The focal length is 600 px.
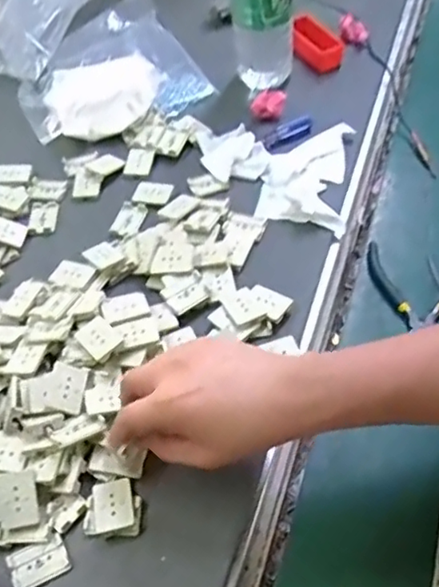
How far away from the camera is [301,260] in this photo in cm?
54.4

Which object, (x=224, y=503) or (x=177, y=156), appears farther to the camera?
(x=177, y=156)

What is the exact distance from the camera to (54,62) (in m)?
0.724

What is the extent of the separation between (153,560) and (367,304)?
0.288 metres

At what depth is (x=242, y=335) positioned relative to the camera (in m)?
0.481

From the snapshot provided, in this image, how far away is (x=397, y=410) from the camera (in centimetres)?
36.3

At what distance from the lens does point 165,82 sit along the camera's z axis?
0.698 meters

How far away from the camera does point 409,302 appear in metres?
0.527

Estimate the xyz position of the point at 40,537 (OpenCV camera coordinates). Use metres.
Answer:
(-0.122, 0.166, 0.393)

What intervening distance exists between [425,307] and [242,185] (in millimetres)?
207

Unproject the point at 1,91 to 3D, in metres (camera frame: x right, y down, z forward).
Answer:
(-0.252, -0.232, 0.701)

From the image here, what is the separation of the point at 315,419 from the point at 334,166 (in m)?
0.315

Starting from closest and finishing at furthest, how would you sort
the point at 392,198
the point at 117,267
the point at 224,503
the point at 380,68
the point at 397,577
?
the point at 224,503, the point at 397,577, the point at 117,267, the point at 392,198, the point at 380,68

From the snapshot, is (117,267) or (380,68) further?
(380,68)

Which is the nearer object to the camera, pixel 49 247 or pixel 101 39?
pixel 49 247

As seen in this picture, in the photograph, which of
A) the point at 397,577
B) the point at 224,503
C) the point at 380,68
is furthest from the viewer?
the point at 380,68

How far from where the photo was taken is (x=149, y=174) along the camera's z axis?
61.9 cm

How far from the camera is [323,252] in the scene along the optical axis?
551mm

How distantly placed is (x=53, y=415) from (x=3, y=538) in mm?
89

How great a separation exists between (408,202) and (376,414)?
0.299 metres

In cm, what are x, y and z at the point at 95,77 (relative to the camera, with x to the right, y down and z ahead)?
(-13.2, -22.8, 64.9)

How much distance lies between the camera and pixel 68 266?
0.535 meters

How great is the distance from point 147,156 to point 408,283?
0.934ft
